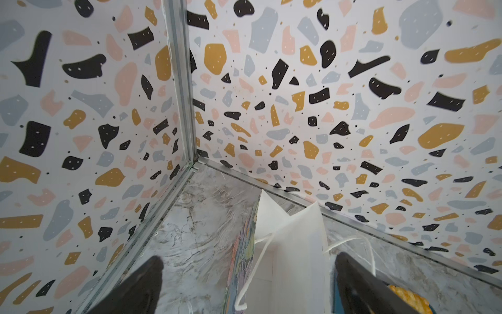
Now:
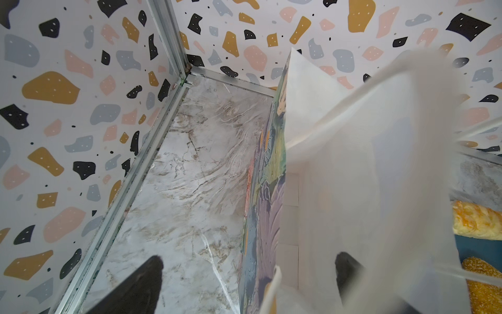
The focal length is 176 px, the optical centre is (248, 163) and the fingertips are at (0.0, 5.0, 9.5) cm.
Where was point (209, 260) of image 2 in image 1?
out of view
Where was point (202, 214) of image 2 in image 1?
[191, 282]
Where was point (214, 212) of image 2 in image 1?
[201, 280]
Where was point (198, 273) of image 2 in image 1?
out of view
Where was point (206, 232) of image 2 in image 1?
[192, 299]
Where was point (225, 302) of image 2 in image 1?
out of view
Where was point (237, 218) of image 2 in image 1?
[220, 288]
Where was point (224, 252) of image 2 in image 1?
out of view
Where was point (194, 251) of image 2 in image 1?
out of view
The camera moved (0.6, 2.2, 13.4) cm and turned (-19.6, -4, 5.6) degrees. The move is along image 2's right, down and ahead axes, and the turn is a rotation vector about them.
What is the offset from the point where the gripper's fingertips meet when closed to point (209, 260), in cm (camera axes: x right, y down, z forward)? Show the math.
Match in image 1: out of view, so can't triangulate
Depth ~ 31.9 cm
Right of the camera ~ -7.1 cm
Down from the camera ~ 16.5 cm
From the fingertips = (right, down, depth) - fingertips = (-7.1, 16.5, 31.9) - (0.0, 5.0, 9.5) = (-7.1, 11.5, 22.4) cm
Is that point where the fingertips would close? no
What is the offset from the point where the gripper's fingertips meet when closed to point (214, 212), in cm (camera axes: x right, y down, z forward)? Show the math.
Match in image 1: (201, 280)
Lens distortion: small, but non-square pixels can throw off triangulation
Depth ~ 34.7 cm
Right of the camera ~ -6.7 cm
Down from the camera ~ 9.0 cm
From the fingertips = (right, down, depth) - fingertips = (-6.7, 9.0, 34.7) - (0.0, 5.0, 9.5) = (-6.7, 4.0, 25.2) cm
Is that point where the fingertips would close? no
